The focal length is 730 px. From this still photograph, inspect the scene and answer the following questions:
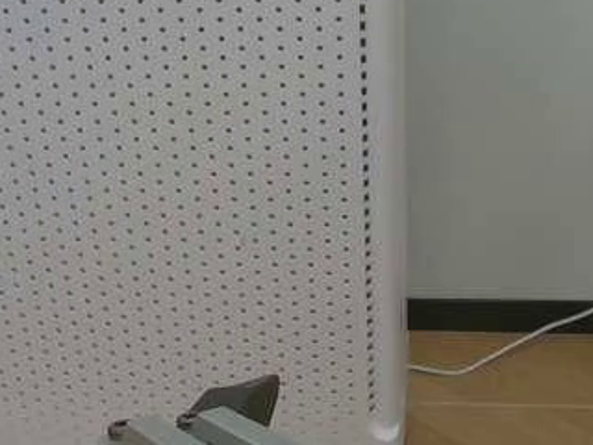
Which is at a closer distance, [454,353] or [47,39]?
[47,39]

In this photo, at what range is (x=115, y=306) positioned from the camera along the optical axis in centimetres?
75.0

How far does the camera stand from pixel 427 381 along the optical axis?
110.2 centimetres

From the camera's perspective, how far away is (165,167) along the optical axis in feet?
2.282

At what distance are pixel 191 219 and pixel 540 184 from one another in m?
0.663

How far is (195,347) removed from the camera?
0.747m

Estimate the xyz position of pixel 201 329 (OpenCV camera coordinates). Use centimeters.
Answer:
(-9.1, 10.4, 73.9)

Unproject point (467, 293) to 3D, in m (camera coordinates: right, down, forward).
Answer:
(0.295, 0.123, 1.232)

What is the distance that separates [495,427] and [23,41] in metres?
0.732

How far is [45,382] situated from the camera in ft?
2.602

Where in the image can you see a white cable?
[567,321]

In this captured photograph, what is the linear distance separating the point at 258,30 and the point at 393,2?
119 mm

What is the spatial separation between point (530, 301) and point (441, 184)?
0.842 ft

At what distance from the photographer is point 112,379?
77.6cm

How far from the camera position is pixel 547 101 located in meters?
1.103

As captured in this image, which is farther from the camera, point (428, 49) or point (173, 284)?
point (428, 49)

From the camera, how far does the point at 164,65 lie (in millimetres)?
666

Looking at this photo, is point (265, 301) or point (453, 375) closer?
point (265, 301)
